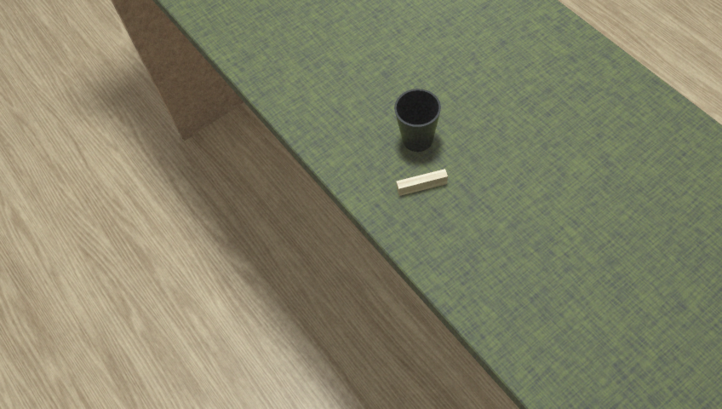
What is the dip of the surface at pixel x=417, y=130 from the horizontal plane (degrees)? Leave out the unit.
84
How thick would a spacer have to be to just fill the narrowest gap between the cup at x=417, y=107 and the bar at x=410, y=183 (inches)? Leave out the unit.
2
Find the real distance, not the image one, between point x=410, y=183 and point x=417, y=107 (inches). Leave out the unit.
5
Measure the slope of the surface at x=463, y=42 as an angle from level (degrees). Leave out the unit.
0
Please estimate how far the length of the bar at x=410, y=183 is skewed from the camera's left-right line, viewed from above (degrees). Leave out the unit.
14
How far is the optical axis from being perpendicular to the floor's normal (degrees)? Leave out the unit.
61
